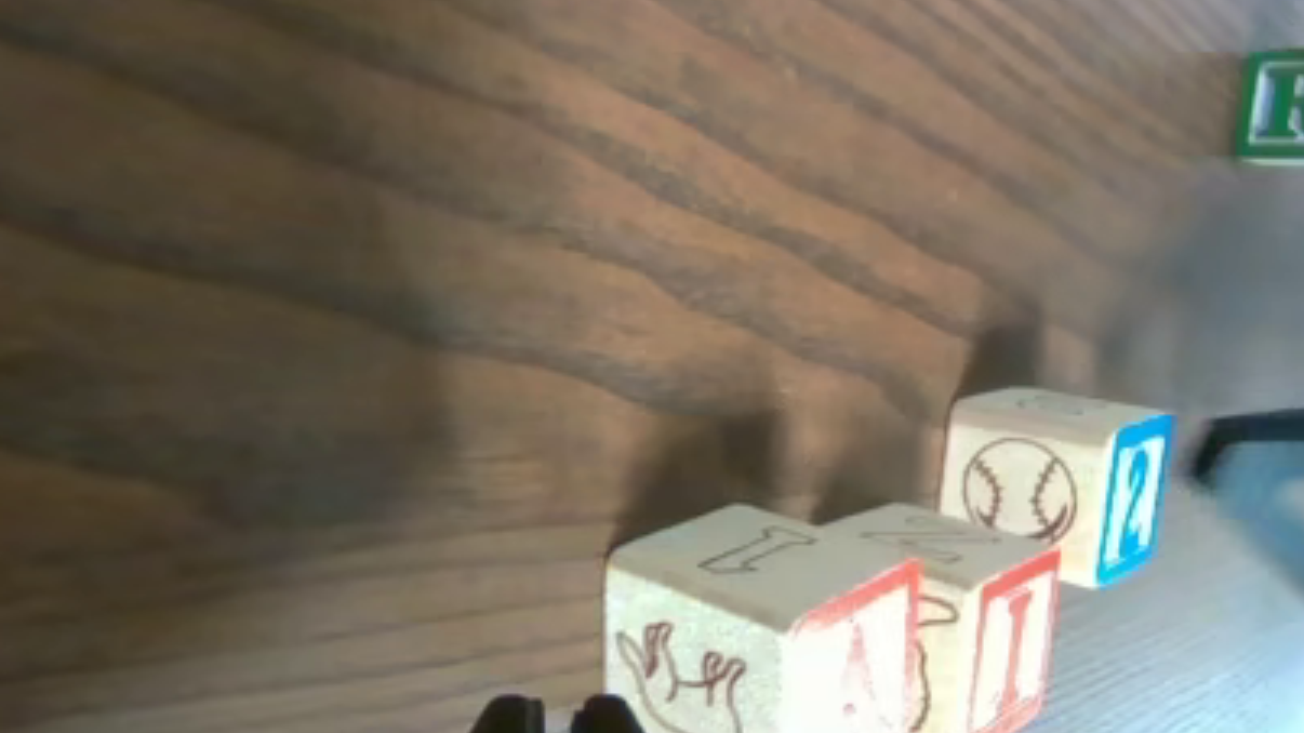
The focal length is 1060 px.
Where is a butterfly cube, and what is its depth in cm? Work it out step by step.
Location: (990, 572)
Opposite edges: (930, 509), (1018, 732)
Size in pixels = √((1018 − 930)² + (732 − 509)²) = 240 px
True size ≈ 3.8 cm
Distance from the camera = focal length × true size / size in pixels = 1060 × 3.8 / 240 = 16.8 cm
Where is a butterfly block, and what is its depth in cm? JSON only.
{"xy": [760, 604], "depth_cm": 12.5}
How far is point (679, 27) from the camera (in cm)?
13.6
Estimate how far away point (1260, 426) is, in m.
0.221
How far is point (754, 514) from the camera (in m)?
0.154
